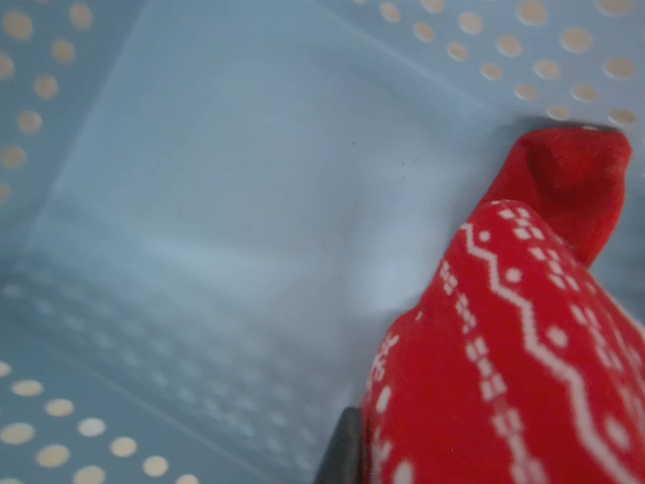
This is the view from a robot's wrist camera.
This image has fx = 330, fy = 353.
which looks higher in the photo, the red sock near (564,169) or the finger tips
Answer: The red sock near (564,169).
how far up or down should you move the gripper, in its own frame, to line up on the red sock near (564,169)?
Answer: Up by 0.053m.
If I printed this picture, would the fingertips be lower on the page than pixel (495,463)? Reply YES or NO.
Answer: NO.
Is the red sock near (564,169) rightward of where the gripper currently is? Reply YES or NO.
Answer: YES.
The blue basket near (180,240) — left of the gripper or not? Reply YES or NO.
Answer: YES.
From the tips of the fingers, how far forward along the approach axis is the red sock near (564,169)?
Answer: About 0.056m.
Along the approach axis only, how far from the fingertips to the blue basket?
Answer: About 0.068m.
